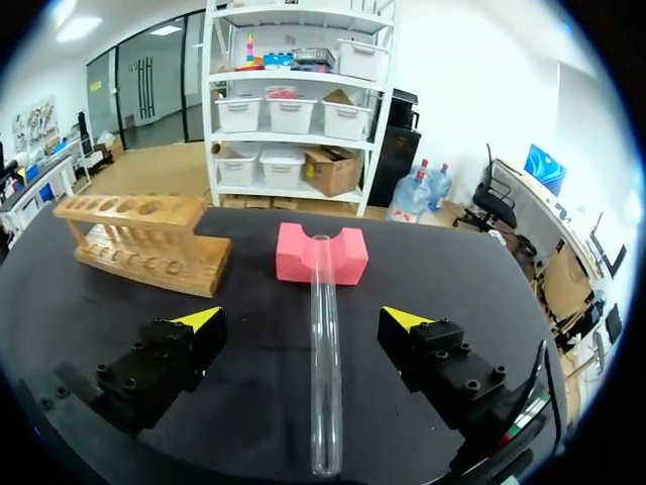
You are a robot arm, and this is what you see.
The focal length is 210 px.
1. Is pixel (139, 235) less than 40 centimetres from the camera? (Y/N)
Y
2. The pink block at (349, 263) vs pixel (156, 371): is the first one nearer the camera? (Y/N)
N
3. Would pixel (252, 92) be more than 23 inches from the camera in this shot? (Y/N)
Y
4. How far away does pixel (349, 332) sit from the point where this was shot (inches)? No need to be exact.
7 inches
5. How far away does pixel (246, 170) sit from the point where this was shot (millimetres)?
1390 millimetres
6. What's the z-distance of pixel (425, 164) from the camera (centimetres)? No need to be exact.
157 centimetres
